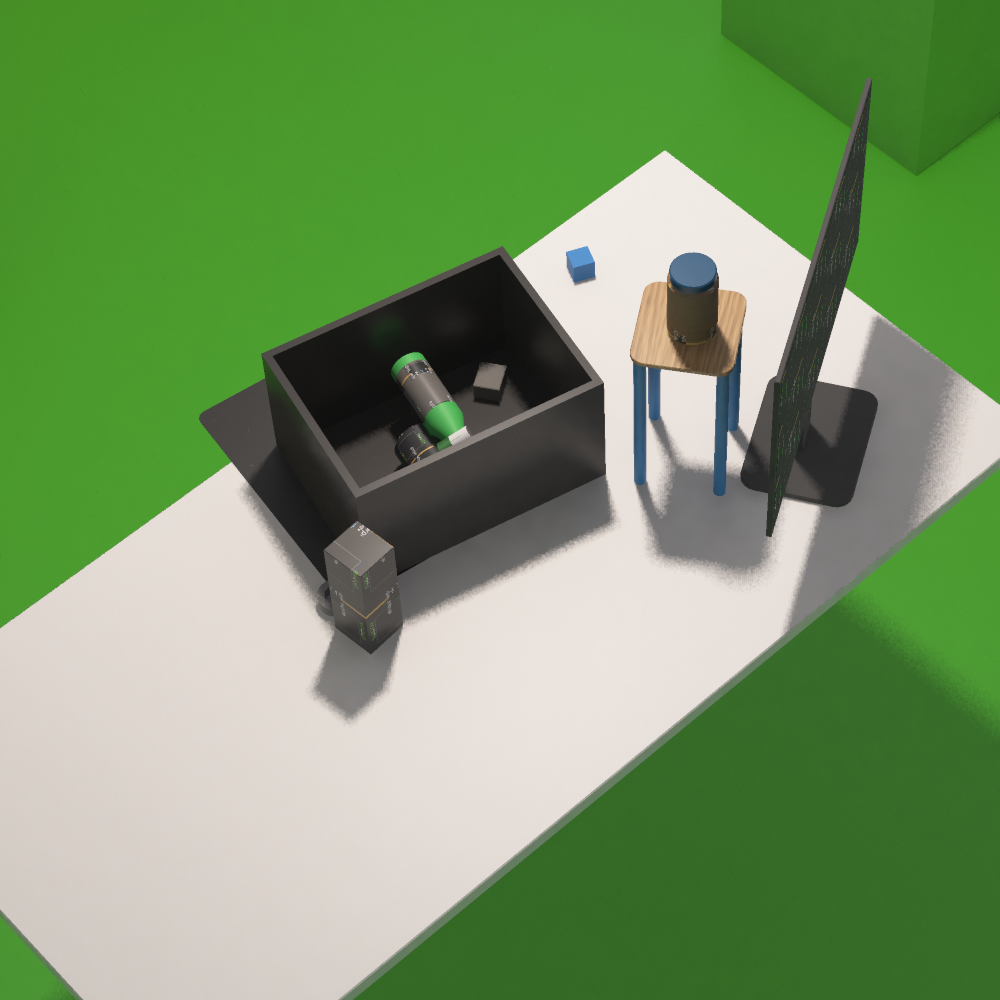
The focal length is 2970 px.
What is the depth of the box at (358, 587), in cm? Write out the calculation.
Physical span: about 9.7 cm
Opposite edges: (330, 592), (397, 582)
Span in the image = sqrt((397 - 330)^2 + (592 - 582)^2) = 68 px
Depth = focal length * physical span / span in the image = 2970 * 9.7 / 68 = 423.7 cm
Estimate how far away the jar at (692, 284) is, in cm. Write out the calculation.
Physical span: about 13.5 cm
Opposite edges: (692, 252), (692, 344)
Span in the image = 344 - 252 = 92 px
Depth = focal length * physical span / span in the image = 2970 * 13.5 / 92 = 435.8 cm
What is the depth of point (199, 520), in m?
4.400
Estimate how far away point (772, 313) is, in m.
4.587
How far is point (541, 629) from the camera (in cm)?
426.1
